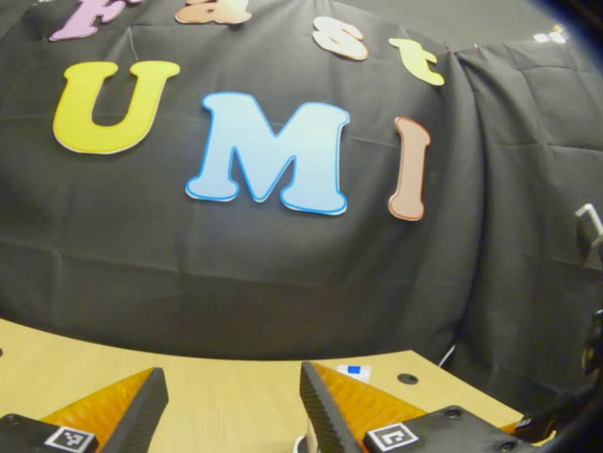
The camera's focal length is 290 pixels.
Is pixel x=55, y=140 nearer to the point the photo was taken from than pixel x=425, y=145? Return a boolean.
true

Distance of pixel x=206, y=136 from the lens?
Pixel x=206, y=136 sits about 67.9 cm away.

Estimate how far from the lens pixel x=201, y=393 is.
It's 42.6 cm away.

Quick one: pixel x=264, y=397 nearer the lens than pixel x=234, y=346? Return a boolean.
true

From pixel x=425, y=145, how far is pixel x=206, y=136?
Best guess: 70.9 cm.

